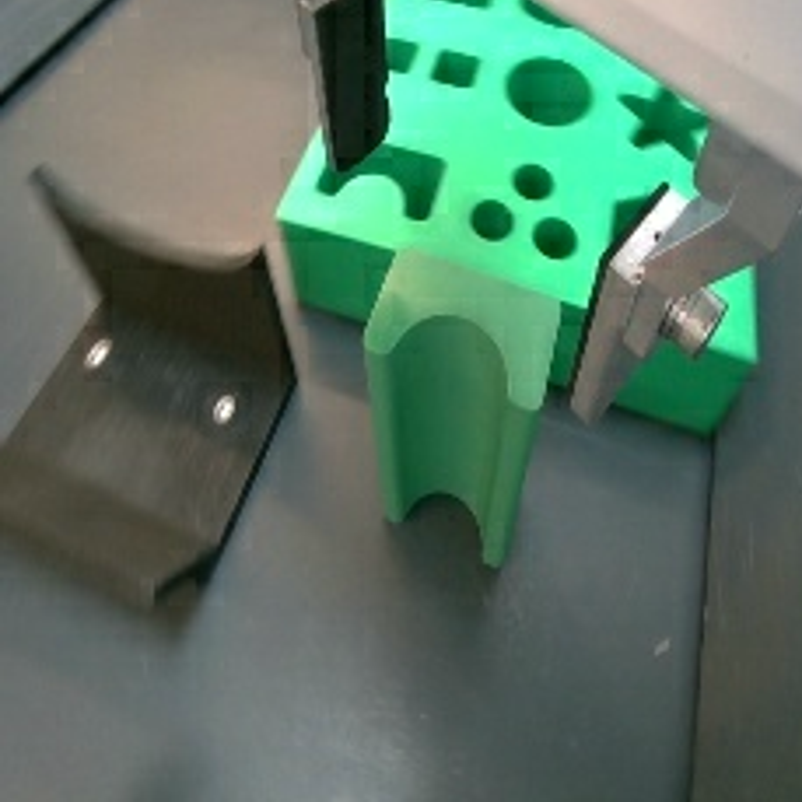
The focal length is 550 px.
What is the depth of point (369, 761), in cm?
21.0
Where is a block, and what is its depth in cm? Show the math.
Pixel: (460, 358)
Opposite edges: (370, 388), (534, 426)
Span in pixels = sqrt((534 - 370)**2 + (426 - 388)**2) = 168 px
Physical span ~ 5.6 cm
Distance = focal length * physical span / span in pixels = 550 * 5.6 / 168 = 18.3 cm
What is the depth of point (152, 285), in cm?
26.8
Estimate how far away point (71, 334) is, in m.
0.300
